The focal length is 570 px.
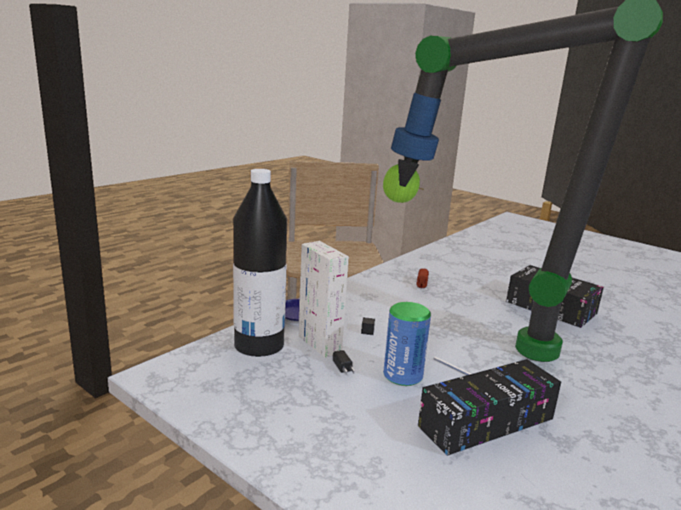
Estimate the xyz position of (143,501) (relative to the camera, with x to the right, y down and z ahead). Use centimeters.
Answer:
(-61.3, 76.9, 175.9)

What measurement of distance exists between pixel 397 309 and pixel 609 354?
1.454 feet

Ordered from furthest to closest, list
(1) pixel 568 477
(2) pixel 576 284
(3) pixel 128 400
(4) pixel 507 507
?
1. (2) pixel 576 284
2. (3) pixel 128 400
3. (1) pixel 568 477
4. (4) pixel 507 507

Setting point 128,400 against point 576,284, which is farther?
point 576,284

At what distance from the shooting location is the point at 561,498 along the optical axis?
2.272 feet

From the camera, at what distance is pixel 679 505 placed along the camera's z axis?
2.275 ft

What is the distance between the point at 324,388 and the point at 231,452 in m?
0.20

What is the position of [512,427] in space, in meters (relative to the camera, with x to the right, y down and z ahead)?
(0.244, 0.244, 0.800)

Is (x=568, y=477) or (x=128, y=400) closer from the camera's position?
(x=568, y=477)

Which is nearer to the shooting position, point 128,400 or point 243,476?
point 243,476

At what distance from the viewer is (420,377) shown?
908 mm

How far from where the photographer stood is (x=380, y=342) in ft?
3.40

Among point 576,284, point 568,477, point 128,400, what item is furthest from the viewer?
point 576,284

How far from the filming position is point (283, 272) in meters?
0.94

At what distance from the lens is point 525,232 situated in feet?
5.69

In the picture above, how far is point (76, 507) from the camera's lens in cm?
172.2

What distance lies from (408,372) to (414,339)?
5.9cm

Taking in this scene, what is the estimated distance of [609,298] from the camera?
1.29m

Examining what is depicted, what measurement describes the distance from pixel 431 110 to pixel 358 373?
1.548 ft

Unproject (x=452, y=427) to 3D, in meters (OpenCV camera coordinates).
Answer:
(0.146, 0.226, 0.738)

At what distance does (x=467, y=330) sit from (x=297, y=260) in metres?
1.48

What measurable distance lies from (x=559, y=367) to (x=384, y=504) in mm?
470

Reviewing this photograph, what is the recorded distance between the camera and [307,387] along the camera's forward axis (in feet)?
2.91
